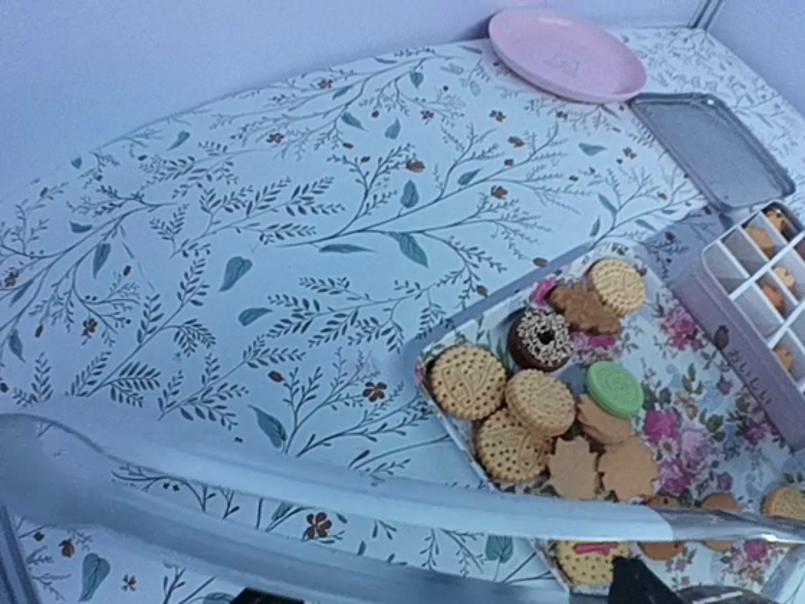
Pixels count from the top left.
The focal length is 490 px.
Input: To centre the flowered tray at (713, 442) in the photo, should the flowered tray at (713, 442) be slid left or right, as seen from the camera?
Output: left
Input: Which way should the gripper move sideways to back away from the leaf-shaped cookie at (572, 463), left or right, from the camera's view?
Output: left
